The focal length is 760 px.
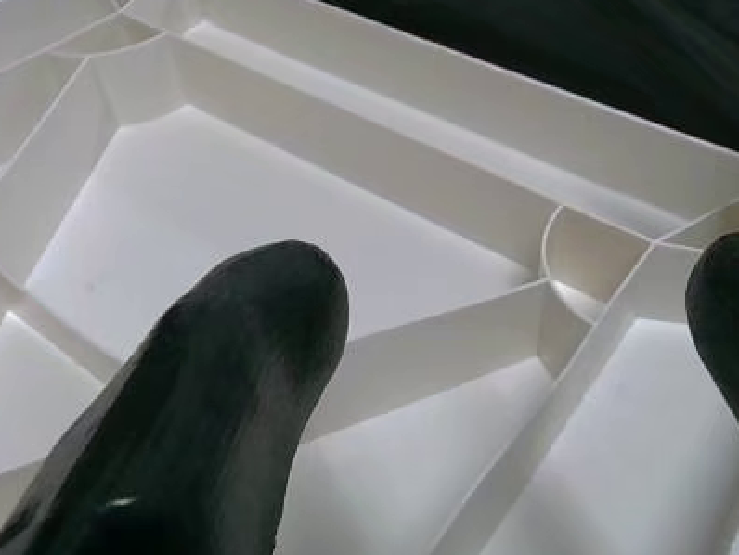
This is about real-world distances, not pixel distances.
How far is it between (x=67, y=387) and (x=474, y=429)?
0.377 ft

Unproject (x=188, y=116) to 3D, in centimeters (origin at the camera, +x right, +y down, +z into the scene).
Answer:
(-7.3, -6.6, 31.4)

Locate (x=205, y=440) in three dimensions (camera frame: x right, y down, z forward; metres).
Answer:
(-0.013, 0.013, 0.065)

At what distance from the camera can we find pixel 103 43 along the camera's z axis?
1.014 ft

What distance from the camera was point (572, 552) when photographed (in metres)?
0.184

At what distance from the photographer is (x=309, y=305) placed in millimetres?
92

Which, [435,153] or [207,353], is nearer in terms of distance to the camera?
[207,353]

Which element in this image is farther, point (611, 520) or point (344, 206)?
point (344, 206)

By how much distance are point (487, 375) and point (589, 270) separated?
0.044 m

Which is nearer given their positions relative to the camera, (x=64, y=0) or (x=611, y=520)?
(x=611, y=520)

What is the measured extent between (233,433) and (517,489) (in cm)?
14.0

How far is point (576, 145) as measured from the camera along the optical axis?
0.253 meters

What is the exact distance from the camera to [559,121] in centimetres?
25.3

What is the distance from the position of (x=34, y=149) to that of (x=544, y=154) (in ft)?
0.576

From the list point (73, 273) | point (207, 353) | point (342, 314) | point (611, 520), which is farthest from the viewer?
point (73, 273)

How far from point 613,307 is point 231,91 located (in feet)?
0.559

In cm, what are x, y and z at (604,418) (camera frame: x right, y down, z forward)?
(6.4, 3.8, 20.2)

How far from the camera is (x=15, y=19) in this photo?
312mm

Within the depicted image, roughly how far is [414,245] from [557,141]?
0.062 meters

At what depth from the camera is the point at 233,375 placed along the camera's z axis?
0.233 ft

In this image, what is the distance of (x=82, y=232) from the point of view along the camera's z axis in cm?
27.1

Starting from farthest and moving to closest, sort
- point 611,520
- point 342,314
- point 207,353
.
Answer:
point 611,520 > point 342,314 > point 207,353

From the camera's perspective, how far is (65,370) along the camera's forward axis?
23.1 cm
